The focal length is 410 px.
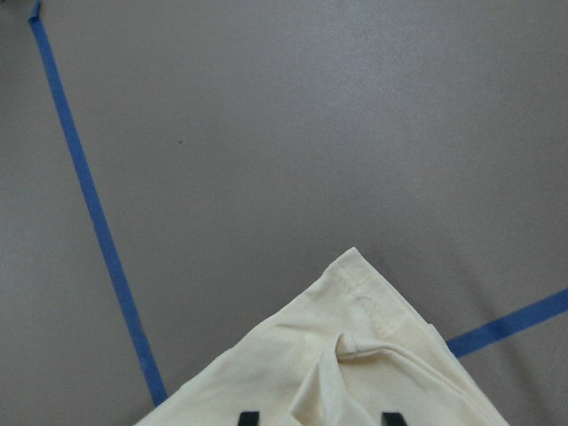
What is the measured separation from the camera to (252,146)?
26.7cm

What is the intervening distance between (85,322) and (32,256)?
65 mm

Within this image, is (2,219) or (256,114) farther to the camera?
(2,219)

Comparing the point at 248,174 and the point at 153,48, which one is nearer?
the point at 248,174

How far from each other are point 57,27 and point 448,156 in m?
0.309

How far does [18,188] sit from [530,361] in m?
0.348

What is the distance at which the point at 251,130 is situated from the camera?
0.270 m

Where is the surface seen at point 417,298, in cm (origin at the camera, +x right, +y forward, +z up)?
(7.3, 22.5, -4.8)

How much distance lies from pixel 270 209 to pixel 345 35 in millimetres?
125

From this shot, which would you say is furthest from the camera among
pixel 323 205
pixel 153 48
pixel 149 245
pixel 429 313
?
pixel 153 48

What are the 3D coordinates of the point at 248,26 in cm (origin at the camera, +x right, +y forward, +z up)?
(-2.5, 28.6, 12.9)

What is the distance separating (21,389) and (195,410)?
0.420ft

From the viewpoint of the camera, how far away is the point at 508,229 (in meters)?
0.223

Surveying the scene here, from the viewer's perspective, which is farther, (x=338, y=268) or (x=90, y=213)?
(x=90, y=213)

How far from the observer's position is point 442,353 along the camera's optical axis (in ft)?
0.685

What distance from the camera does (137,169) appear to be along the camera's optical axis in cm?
28.3

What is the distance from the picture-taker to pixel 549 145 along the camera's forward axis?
0.228 metres

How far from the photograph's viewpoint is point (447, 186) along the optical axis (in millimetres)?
234

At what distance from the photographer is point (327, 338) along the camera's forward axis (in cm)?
23.0

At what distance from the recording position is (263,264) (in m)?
0.250

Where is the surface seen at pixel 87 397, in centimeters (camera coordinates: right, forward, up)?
(-12.5, 25.8, -11.7)

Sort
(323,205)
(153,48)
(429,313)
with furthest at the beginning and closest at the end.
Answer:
1. (153,48)
2. (323,205)
3. (429,313)

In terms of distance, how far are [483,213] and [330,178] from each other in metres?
0.088
